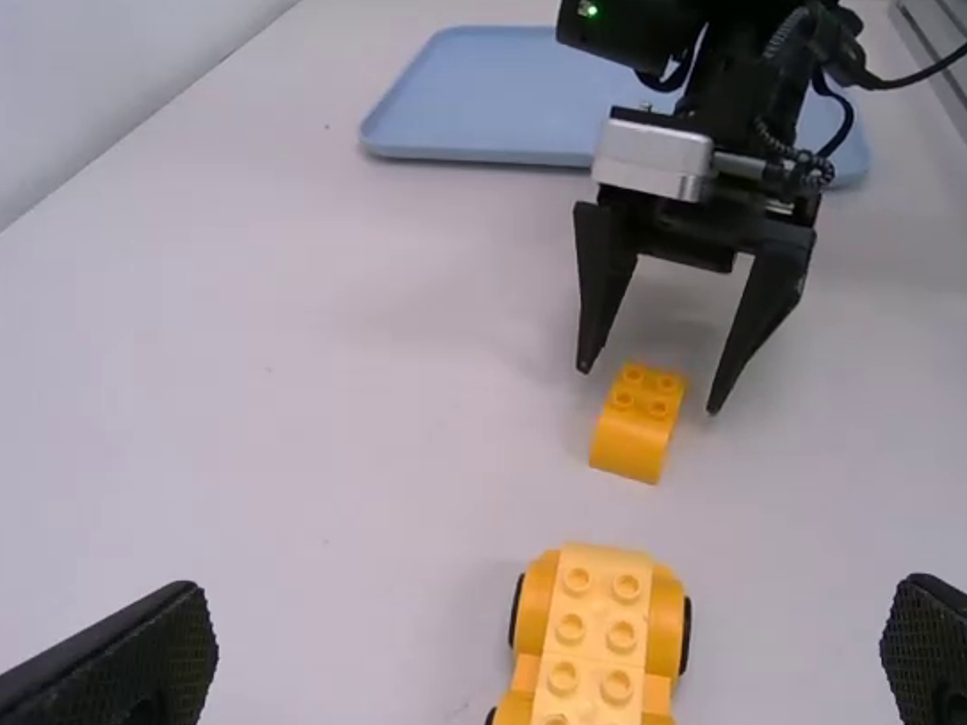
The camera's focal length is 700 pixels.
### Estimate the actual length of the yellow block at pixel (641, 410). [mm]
Approx. 49 millimeters

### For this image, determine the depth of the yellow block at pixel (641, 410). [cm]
Approx. 30.5 centimeters

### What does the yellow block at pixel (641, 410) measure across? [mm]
Approx. 30 millimeters

